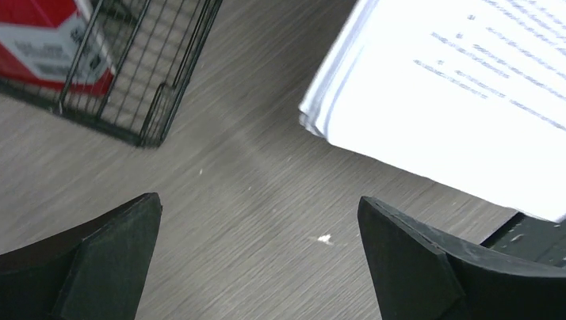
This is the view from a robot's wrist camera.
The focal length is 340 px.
Am I right that the spot at pixel (281,37) is closer to the camera than the spot at pixel (73,4), or not?
no

At what distance from the camera does the spot at pixel (144,243) appear? Use a full sentence.
Looking through the camera, the spot at pixel (144,243) is about 128 mm away.

Less than 100 mm from the camera: is that where the spot at pixel (184,264) is?
no

Report the point-to-point distance between the spot at pixel (294,42) and the spot at pixel (184,264). Use a full sentence.
The vector from the spot at pixel (294,42) to the spot at pixel (184,264) has a length of 224 mm.

Find the distance between the spot at pixel (79,188) and the camera. Use a full sentence.
In camera coordinates, the spot at pixel (79,188) has a depth of 286 mm.

